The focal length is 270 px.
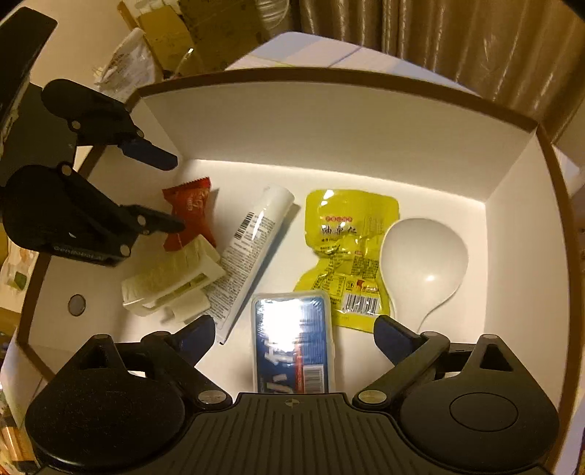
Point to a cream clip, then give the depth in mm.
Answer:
(175, 281), 190 mm

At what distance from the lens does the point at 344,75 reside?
6.07 inches

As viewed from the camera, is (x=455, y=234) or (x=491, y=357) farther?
(x=455, y=234)

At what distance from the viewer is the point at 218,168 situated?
28.3 centimetres

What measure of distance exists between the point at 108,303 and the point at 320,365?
0.202 m

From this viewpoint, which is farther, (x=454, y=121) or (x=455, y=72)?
(x=455, y=72)

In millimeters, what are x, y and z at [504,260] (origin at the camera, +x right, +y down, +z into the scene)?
(174, 6, 174)

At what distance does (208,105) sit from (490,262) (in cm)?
28.5

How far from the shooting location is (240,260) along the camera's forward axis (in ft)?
0.720

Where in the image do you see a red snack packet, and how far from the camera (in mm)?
(190, 212), 237 mm

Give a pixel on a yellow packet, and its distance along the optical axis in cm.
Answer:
[347,256], 20.3 cm

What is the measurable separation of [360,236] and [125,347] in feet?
0.569

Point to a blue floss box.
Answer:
(293, 350)

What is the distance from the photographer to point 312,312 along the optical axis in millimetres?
182

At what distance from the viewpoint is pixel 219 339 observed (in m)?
0.214

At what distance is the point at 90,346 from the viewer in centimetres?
6.9

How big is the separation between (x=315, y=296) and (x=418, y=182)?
148 mm

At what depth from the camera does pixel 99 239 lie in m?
0.127

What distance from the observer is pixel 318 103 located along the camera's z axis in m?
0.183

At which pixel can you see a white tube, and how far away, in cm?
(252, 248), 21.9 cm

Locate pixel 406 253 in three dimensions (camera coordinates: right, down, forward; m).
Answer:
(0.087, 0.000, 0.195)

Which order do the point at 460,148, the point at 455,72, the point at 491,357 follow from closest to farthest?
the point at 491,357, the point at 460,148, the point at 455,72

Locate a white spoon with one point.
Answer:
[424,263]
